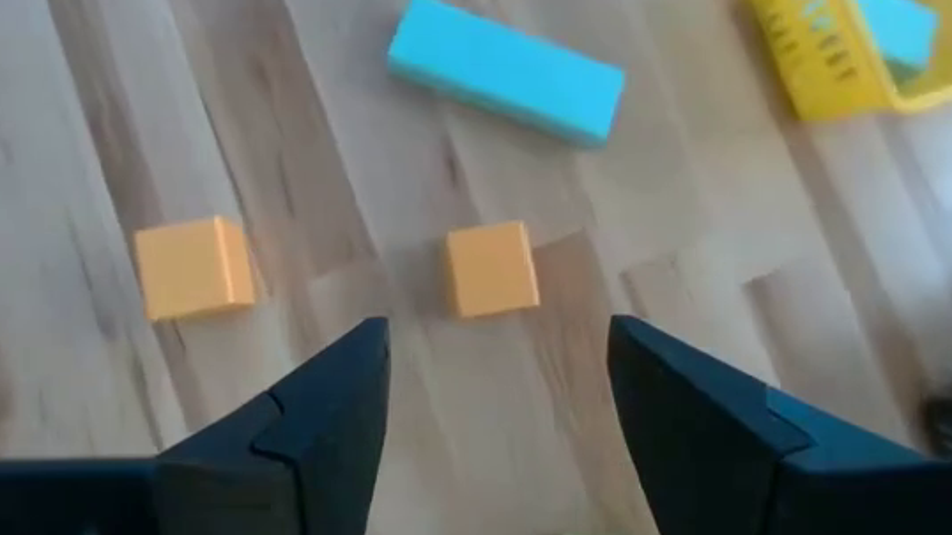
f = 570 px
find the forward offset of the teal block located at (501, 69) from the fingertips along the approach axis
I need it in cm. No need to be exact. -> 13 centimetres
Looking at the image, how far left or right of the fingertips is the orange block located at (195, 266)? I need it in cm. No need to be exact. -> left by 9 centimetres
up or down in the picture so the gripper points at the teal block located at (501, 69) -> up
